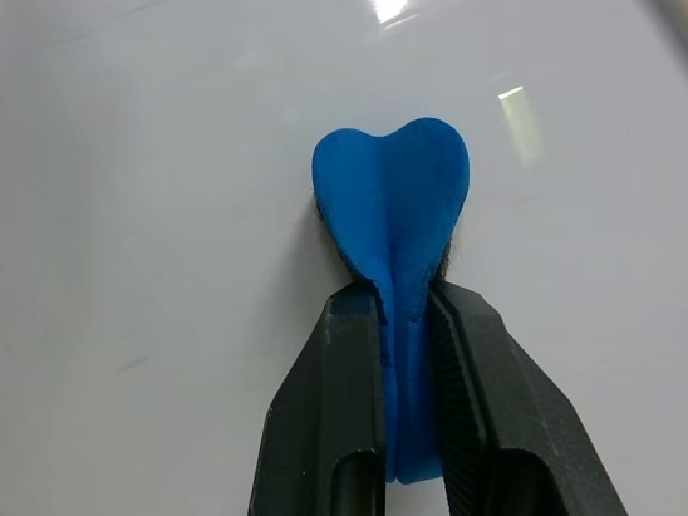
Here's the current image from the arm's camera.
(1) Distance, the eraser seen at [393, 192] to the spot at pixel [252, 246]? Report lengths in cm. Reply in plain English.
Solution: Estimated: 3.7cm.
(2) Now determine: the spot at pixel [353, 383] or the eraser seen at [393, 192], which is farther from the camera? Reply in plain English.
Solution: The eraser seen at [393, 192] is further away.
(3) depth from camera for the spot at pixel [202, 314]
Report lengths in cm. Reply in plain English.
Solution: Around 11.8cm.
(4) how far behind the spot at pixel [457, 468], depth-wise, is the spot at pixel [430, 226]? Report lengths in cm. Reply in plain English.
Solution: My estimate is 2.4cm.
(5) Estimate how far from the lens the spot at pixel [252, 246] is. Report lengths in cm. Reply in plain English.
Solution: 11.9cm.
